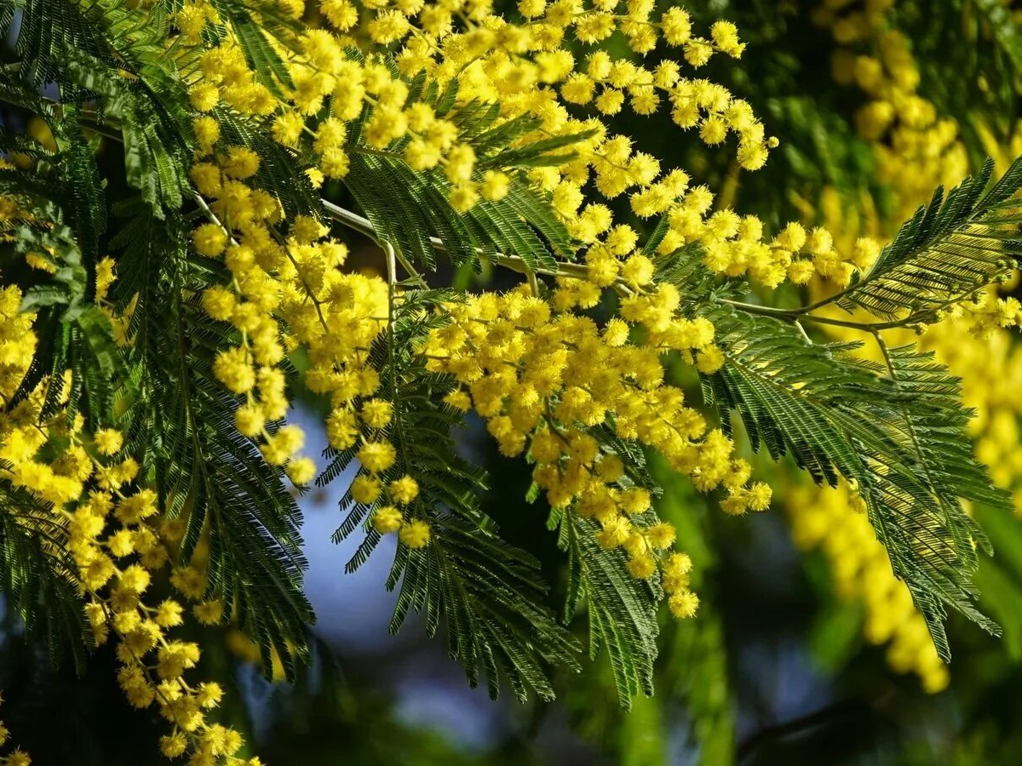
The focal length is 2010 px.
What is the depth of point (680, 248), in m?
0.427
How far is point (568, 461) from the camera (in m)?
0.407
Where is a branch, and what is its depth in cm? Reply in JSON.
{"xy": [338, 210], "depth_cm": 42.4}
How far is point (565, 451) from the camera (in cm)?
40.4
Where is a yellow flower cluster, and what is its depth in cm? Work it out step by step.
Location: (287, 311)
Opposite edges: (210, 117), (365, 464)
Apparent size = √((365 - 210)² + (464 - 117)²) = 380 px
Actual size ≈ 7.3 cm
Distance from the camera = focal length × actual size / apparent size = 2010 × 7.3 / 380 = 38.6 cm
